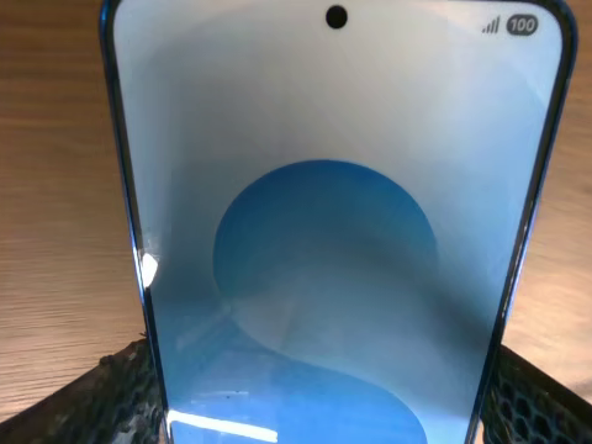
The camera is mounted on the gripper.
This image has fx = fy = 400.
Shift needed to aim at the phone seen at x=336, y=127, excluding any forward motion in centimeters?
Right 0.2 centimeters / up 5.7 centimeters
How far into the scene is the phone seen at x=336, y=127, counting from the camera in centimeters?
6.9 centimeters
